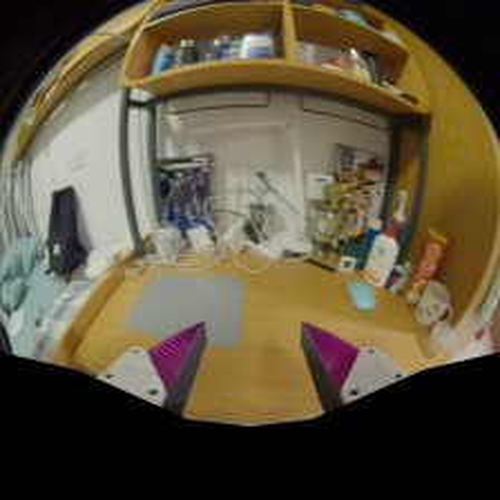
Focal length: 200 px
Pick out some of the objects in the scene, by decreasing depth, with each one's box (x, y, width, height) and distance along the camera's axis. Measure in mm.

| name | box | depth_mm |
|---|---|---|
| white charger | [188, 225, 26, 29] | 612 |
| gray mouse pad | [125, 275, 118, 71] | 424 |
| white lotion bottle | [364, 219, 36, 69] | 422 |
| light blue computer mouse | [348, 281, 27, 29] | 402 |

